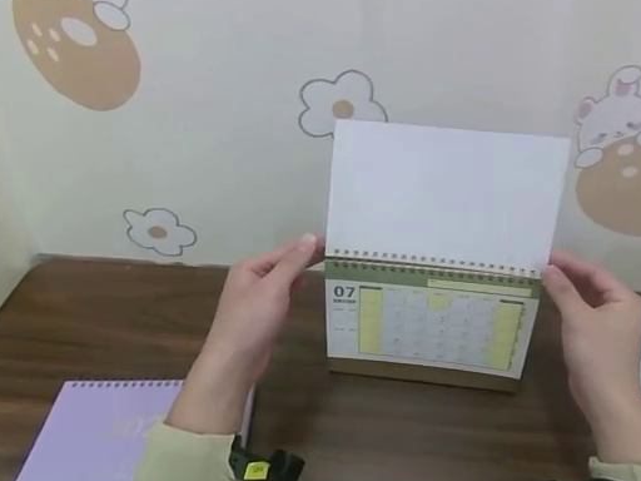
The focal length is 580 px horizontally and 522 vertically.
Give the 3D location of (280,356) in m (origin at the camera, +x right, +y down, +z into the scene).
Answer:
(-0.043, 0.141, 0.645)

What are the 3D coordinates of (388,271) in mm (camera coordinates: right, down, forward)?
(61, 30, 514)

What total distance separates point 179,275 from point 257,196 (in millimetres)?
171

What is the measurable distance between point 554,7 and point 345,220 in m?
0.270

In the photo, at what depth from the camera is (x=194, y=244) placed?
0.722 m

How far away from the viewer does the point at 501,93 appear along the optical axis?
52.7cm

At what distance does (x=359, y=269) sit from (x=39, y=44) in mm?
377

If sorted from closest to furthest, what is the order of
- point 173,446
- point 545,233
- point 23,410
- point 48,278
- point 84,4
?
point 173,446 < point 545,233 < point 84,4 < point 23,410 < point 48,278

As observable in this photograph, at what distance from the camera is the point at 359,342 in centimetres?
56.9

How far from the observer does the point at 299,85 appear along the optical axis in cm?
55.6

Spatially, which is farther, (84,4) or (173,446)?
(84,4)

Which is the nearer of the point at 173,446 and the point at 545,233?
the point at 173,446

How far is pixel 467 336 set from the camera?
0.537 m

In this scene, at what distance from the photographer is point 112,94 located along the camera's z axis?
0.589 m

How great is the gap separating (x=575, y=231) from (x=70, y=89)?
55.4 centimetres

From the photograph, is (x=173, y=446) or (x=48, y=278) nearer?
(x=173, y=446)

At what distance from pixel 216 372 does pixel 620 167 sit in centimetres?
44.1

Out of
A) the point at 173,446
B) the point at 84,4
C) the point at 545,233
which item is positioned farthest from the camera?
the point at 84,4

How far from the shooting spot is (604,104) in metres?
0.525

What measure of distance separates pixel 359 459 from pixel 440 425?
0.084 metres

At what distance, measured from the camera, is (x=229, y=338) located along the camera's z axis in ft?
1.431

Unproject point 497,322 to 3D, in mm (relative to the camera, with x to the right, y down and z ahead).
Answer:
(159, 82, 513)

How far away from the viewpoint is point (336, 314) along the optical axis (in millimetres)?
553
